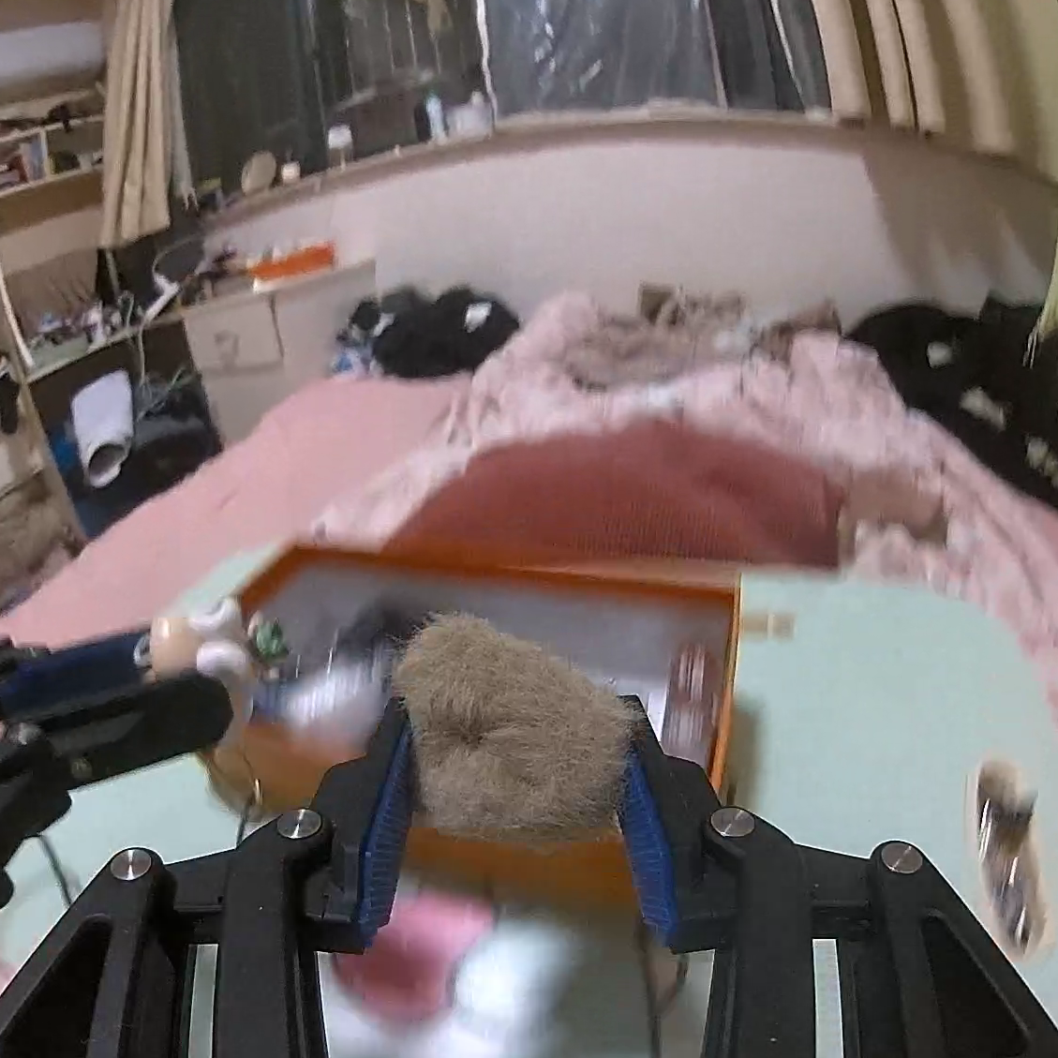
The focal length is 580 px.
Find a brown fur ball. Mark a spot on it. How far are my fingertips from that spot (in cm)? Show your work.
Where the fingertips would meet: pixel (517, 723), depth ≈ 12.9 cm
Brown fur ball: pixel (519, 741), depth ≈ 9.7 cm
Ahead = object depth − fingertip depth = 9.7 − 12.9 = -3.2 cm
Right of the fingertips ≈ 0.0 cm
Down from the fingertips ≈ -0.6 cm
Distance = √(ahead² + right² + down²) = √((-3.2)² + 0.0² + (-0.6)²) = 3.3 cm
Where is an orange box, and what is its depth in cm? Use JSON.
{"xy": [633, 615], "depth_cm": 25.5}
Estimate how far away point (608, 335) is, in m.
1.057
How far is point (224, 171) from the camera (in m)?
1.496
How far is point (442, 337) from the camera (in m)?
1.262
